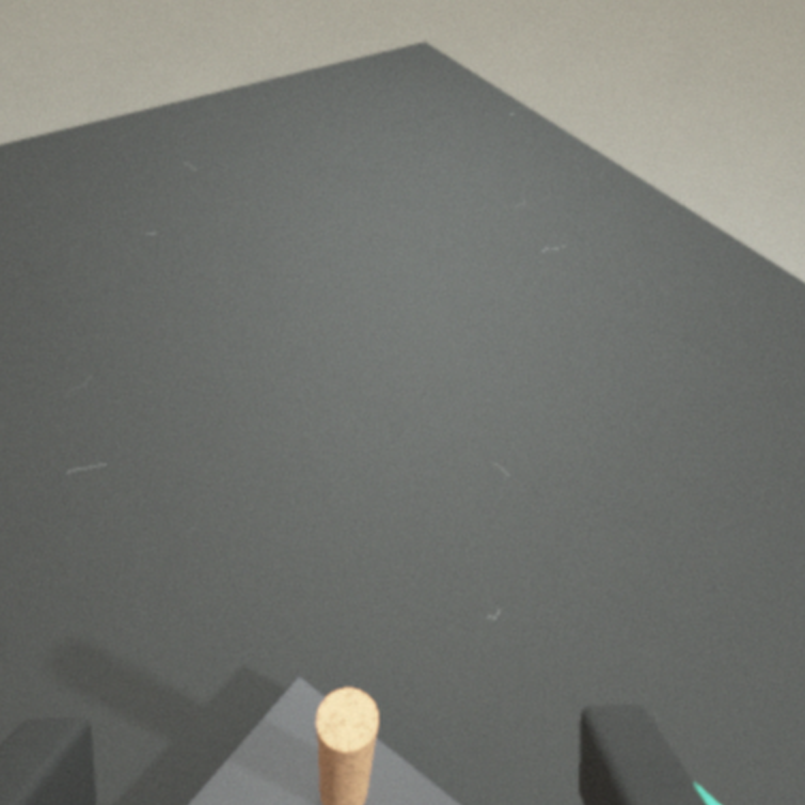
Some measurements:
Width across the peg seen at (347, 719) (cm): 1.4
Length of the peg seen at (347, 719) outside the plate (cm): 6.6
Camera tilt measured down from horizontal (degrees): 48
